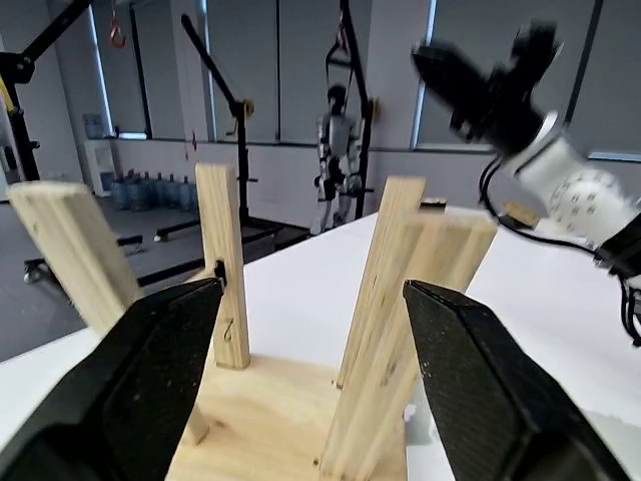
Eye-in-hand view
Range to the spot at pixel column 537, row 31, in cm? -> The camera is 25.0 centimeters from the spot at pixel column 537, row 31.
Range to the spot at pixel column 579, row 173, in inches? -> It's about 11.7 inches away.
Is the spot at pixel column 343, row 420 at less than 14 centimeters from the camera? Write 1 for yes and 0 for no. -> 0
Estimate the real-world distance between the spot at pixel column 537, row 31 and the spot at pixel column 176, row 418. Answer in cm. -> approx 35.9 centimeters
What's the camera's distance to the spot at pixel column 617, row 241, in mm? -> Looks like 283 millimeters.
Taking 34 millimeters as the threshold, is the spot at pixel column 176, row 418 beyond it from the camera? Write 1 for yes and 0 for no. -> 1
